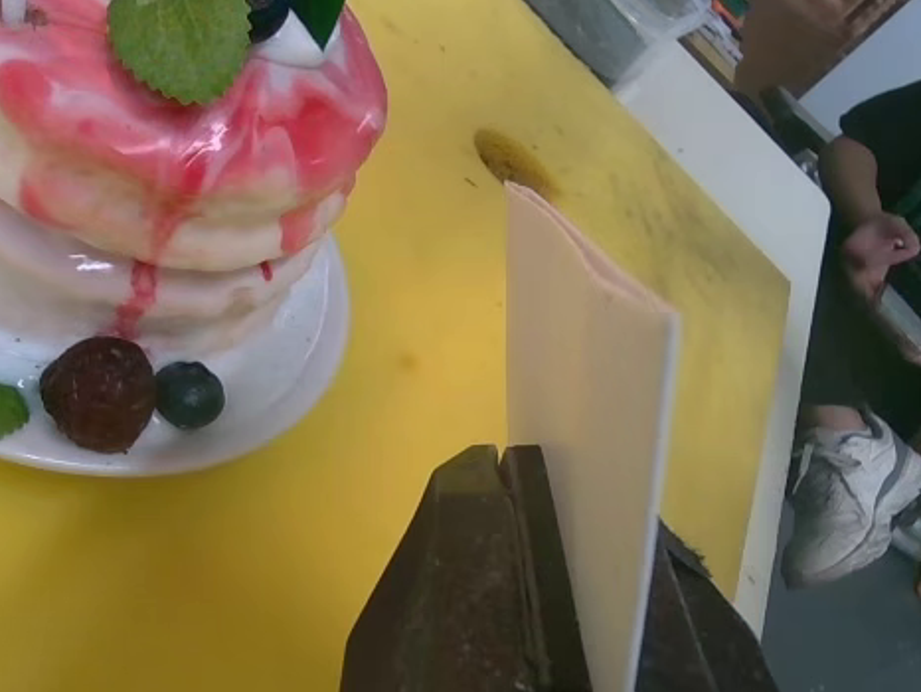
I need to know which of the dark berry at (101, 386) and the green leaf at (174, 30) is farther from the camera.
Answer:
the dark berry
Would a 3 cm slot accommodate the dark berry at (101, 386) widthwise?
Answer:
yes
